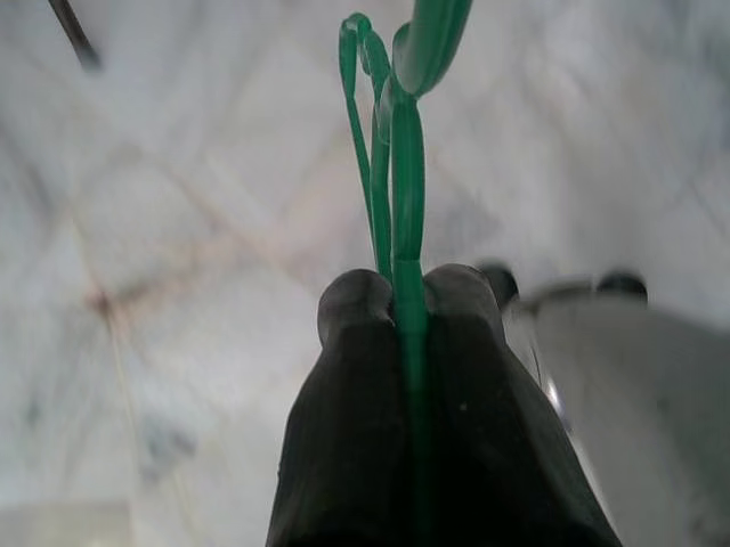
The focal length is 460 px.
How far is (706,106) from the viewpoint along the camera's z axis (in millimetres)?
573

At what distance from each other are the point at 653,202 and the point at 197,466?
2.402 feet

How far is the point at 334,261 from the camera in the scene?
0.628 metres

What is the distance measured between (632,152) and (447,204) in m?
0.244

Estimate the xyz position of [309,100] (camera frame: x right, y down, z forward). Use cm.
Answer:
(-7.5, -23.6, 61.2)

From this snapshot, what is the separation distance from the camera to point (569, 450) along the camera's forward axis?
0.068 meters

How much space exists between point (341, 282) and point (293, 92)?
588mm

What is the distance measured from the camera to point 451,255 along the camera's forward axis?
61.3cm

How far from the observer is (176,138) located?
2.097 feet

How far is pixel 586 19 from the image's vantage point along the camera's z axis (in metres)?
0.578

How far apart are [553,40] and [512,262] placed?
291mm

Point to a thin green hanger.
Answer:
[392, 125]

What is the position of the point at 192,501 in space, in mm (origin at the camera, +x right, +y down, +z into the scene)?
(-261, 341, 685)

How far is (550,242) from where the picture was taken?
0.598 metres

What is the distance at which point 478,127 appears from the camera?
59.6cm
